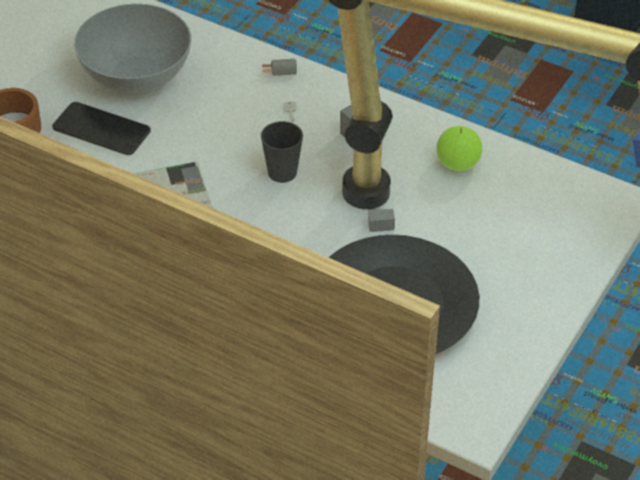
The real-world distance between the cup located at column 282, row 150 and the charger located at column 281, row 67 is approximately 0.27 m.
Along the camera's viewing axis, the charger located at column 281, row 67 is 2.82 m out.
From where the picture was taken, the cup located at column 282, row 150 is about 2.59 m away.
